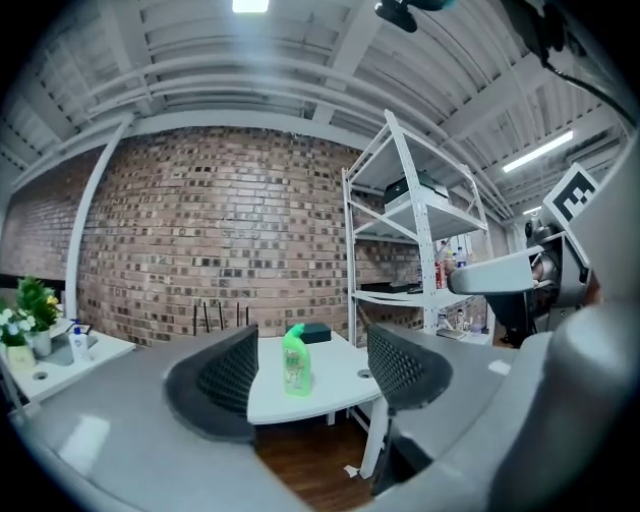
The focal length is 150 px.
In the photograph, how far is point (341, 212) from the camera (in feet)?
3.706

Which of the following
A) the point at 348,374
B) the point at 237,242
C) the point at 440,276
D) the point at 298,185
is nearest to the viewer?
the point at 348,374

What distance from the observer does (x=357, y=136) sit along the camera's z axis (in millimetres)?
1348

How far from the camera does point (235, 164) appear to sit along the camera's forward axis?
3.001 ft

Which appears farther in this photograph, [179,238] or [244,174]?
[244,174]

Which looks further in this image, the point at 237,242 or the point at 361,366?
the point at 237,242

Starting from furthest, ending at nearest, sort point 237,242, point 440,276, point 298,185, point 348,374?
point 298,185
point 237,242
point 440,276
point 348,374

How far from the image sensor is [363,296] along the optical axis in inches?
33.45

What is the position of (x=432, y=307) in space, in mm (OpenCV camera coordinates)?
(400, 185, 461)

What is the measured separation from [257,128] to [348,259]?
1303mm

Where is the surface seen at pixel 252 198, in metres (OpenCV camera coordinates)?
(-0.442, -0.376, 0.926)

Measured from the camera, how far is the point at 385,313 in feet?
3.661

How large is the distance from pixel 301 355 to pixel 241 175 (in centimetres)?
110.7

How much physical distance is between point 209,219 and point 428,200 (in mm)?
1173

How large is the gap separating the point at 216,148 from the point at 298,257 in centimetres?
104.8

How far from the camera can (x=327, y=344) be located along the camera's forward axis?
0.747 metres

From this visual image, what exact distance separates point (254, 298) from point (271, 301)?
9.7cm

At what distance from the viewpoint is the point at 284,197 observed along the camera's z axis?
99.8 cm

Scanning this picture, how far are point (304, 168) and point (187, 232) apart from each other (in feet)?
3.069

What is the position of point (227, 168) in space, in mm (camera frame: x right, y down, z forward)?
(-650, -616, 892)

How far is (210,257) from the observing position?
79.0 centimetres

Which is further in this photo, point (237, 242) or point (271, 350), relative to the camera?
point (237, 242)

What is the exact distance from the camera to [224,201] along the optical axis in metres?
0.861
